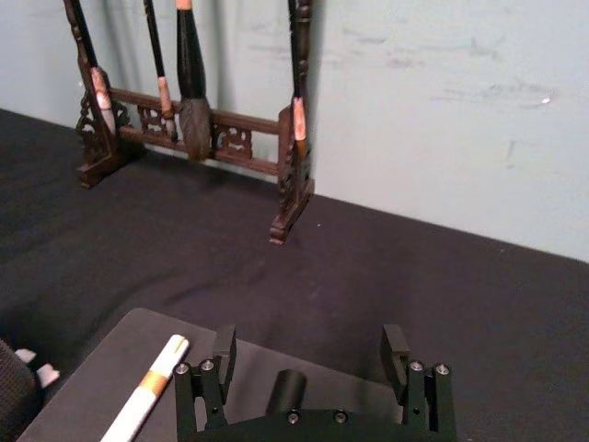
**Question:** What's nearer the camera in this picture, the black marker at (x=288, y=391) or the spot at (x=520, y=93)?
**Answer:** the black marker at (x=288, y=391)

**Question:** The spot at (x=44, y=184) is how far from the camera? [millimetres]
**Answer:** about 437 mm

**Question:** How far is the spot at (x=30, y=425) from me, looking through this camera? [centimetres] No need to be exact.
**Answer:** about 22 cm

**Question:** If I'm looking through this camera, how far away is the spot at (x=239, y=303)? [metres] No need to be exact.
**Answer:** about 0.31 m

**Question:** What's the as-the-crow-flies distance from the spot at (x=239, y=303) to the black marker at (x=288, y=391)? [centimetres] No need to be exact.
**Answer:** about 10 cm

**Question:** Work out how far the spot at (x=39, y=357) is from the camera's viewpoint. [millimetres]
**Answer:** about 265 mm

